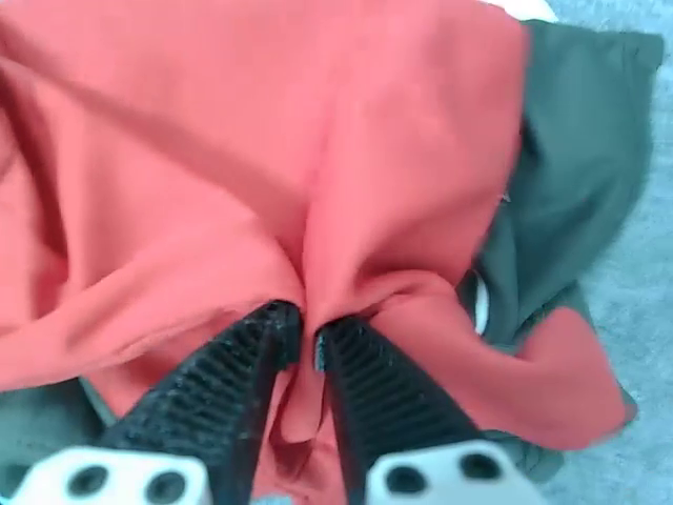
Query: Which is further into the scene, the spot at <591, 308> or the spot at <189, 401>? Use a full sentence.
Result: Depth comparison of the spot at <591, 308> and the spot at <189, 401>: the farther is the spot at <591, 308>.
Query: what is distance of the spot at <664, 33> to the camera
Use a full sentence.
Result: From the viewpoint of this photo, the spot at <664, 33> is 19.7 centimetres away.
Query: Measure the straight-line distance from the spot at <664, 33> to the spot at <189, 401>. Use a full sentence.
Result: The real-world distance between the spot at <664, 33> and the spot at <189, 401> is approximately 22.9 centimetres.
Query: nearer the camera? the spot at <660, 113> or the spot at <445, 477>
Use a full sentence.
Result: Checking the spot at <660, 113> against the spot at <445, 477>, the one with less depth is the spot at <445, 477>.
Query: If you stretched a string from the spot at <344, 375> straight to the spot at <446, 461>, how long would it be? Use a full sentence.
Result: Taking depth into account, the spot at <344, 375> and the spot at <446, 461> are 3.2 centimetres apart.
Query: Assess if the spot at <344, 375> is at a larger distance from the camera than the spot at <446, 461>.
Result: yes
